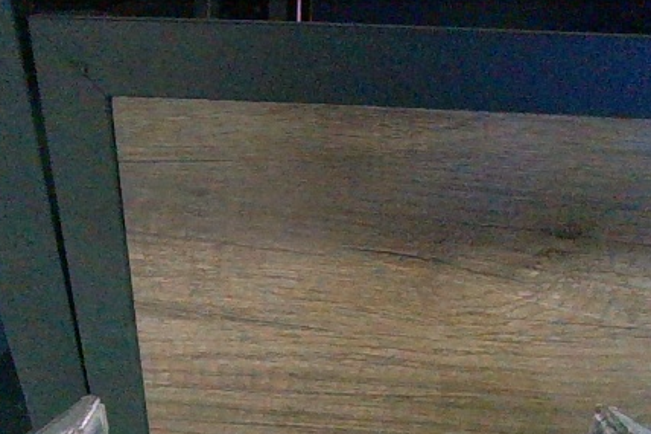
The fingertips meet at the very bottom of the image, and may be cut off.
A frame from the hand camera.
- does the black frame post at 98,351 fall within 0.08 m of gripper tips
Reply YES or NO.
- NO
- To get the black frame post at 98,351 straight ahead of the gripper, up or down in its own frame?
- down
